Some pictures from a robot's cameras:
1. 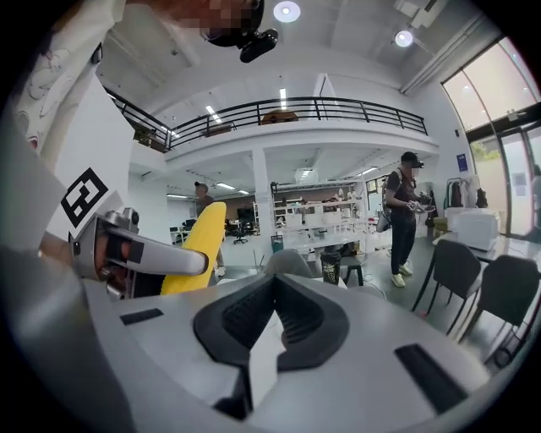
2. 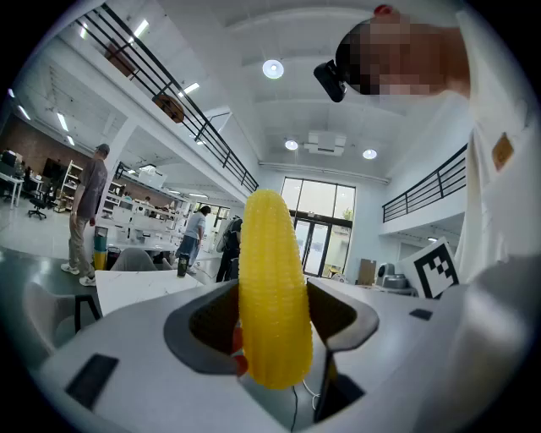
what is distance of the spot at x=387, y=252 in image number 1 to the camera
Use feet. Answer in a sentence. The distance from the camera to the spot at x=387, y=252 in image number 1 is 7.0 feet.
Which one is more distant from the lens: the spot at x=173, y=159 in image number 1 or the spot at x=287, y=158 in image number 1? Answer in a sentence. Of the spot at x=173, y=159 in image number 1 and the spot at x=287, y=158 in image number 1, the camera is farther from the spot at x=287, y=158 in image number 1.
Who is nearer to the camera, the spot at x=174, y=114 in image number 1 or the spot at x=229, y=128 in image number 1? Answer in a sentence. From the camera's viewpoint, the closer of the spot at x=174, y=114 in image number 1 and the spot at x=229, y=128 in image number 1 is the spot at x=229, y=128 in image number 1.
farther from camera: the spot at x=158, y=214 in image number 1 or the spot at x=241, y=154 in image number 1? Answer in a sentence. As for the spot at x=158, y=214 in image number 1 and the spot at x=241, y=154 in image number 1, the farther away is the spot at x=158, y=214 in image number 1.
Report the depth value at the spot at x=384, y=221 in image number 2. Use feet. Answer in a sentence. Looking through the camera, the spot at x=384, y=221 in image number 2 is about 14.1 feet away.
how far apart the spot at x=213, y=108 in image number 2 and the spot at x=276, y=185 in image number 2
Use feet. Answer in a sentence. A straight line from the spot at x=213, y=108 in image number 2 to the spot at x=276, y=185 in image number 2 would be 13.9 feet long.
